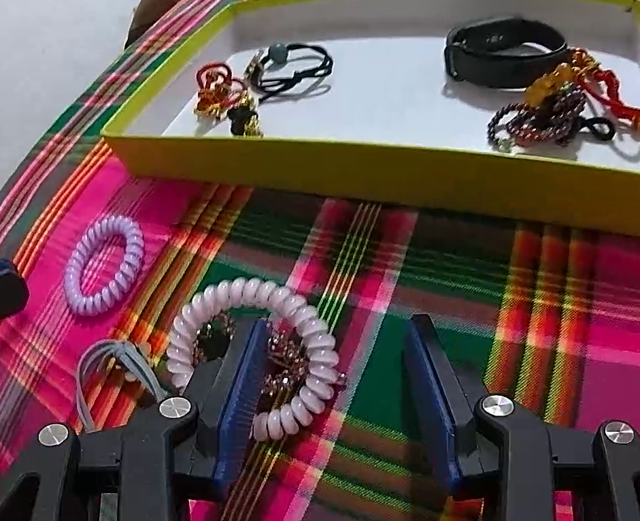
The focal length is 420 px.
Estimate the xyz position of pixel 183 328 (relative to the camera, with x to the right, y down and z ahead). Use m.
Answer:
(-0.045, 0.023, 0.132)

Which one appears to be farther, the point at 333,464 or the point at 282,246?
the point at 282,246

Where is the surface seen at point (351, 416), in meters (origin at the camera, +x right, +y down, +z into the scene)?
(0.009, 0.048, 0.123)

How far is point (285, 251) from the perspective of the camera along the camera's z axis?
16.4 cm

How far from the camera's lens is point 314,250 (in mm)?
161

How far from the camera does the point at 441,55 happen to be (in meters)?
0.205

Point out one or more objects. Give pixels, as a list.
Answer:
- pale pink spiral hair tie (294,310)

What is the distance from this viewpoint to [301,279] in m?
0.155

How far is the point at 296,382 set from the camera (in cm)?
12.8

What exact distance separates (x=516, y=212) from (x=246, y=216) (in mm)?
111

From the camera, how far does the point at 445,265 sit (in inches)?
5.54

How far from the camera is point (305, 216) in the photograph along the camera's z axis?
6.74 inches

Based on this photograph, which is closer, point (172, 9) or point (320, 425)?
point (320, 425)

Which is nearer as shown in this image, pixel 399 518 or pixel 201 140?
pixel 399 518

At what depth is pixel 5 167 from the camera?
3.525ft

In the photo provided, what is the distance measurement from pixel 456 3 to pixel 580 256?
0.568 feet

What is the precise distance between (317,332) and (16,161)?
4.789ft

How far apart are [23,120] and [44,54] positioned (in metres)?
0.241
